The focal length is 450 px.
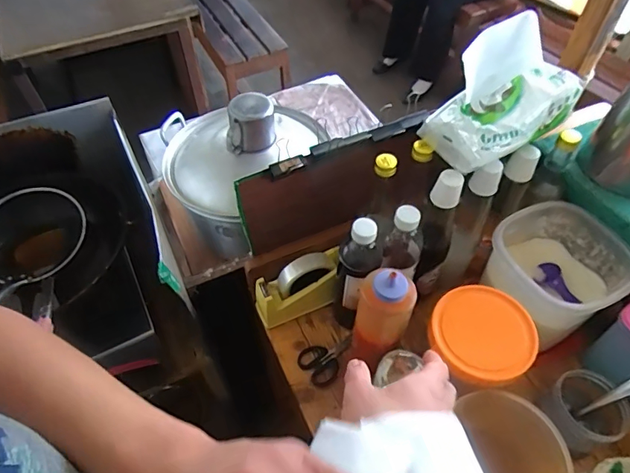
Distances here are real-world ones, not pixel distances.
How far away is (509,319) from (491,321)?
0.071 feet

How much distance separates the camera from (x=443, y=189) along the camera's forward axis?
1.965 feet

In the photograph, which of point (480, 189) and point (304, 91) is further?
point (304, 91)

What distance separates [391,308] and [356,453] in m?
0.275

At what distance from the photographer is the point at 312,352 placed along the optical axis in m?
0.727

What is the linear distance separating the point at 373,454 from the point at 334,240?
0.476m

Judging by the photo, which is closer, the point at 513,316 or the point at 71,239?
the point at 513,316

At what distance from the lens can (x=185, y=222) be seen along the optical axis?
1004 mm

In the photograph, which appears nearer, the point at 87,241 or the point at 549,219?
the point at 549,219

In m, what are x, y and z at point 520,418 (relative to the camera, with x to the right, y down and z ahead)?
(0.283, 0.251, 0.635)

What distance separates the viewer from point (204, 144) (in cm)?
84.7

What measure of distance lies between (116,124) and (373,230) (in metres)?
0.562

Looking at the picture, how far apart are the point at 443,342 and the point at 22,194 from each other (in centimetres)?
79.4

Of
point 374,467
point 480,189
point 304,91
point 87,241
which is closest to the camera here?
point 374,467

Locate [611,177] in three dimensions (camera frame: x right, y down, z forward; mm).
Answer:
(424, -84, 656)

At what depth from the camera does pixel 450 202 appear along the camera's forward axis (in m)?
0.608

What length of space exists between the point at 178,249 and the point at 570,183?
0.882 metres

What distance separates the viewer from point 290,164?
61.4 centimetres

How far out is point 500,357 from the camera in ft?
1.781

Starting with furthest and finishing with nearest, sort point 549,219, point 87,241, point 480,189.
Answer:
1. point 87,241
2. point 549,219
3. point 480,189

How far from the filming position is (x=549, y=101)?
57.7 cm

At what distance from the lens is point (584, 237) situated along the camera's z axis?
0.683m

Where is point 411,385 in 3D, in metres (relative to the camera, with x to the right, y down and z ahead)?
(0.073, 0.113, 0.347)
